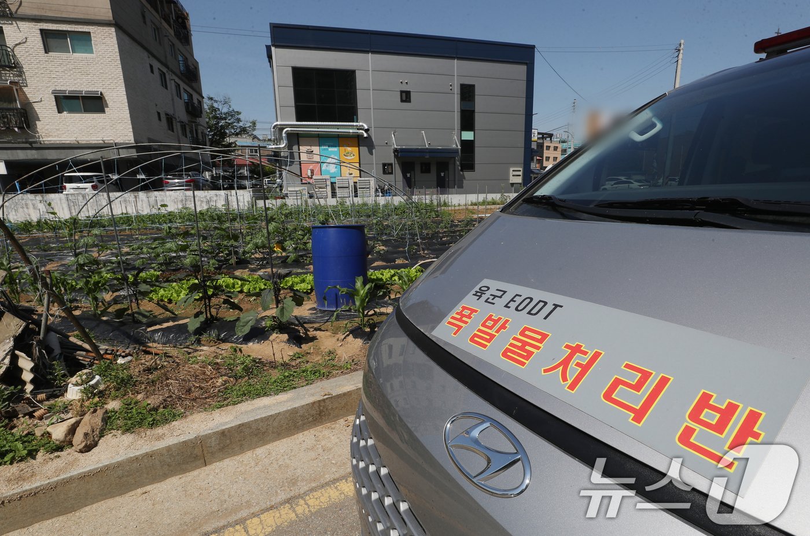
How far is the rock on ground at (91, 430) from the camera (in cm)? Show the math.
Edges: (98, 408), (80, 452)
Real span: about 27.5 cm
Span in the image = sqrt((98 - 80)^2 + (452 - 408)^2) = 48 px
Focal length: about 410 px
Depth = focal length * real span / span in the image = 410 * 27.5 / 48 = 234.9 cm
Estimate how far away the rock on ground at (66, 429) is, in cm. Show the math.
Edges: (46, 430), (83, 417)
Real span: about 22.4 cm
Span in the image = sqrt((83 - 46)^2 + (430 - 417)^2) = 39 px
Depth = focal length * real span / span in the image = 410 * 22.4 / 39 = 235.5 cm
